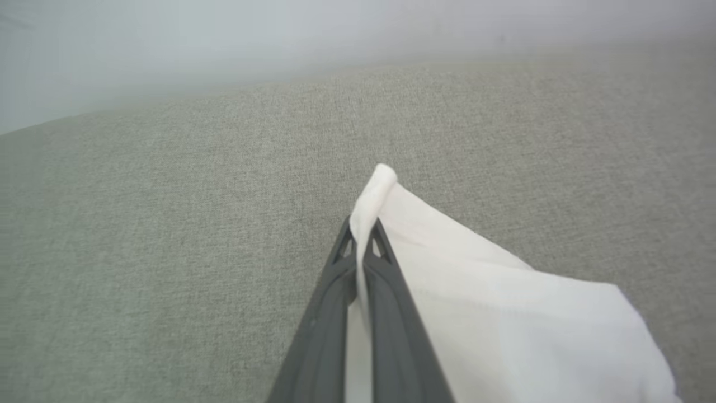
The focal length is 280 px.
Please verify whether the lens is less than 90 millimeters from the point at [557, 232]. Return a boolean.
false

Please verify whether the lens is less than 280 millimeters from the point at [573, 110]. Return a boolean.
true

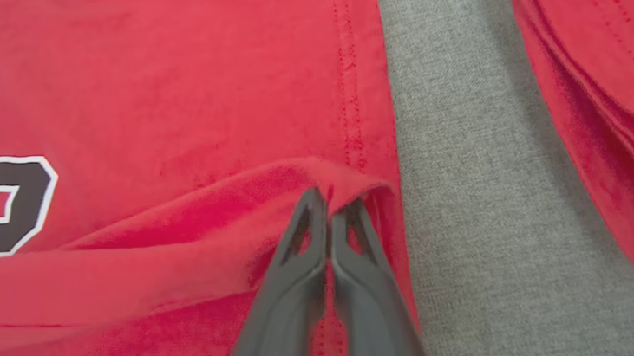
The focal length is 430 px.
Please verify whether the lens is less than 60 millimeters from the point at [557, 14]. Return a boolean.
false

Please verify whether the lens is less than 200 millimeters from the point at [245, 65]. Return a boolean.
true

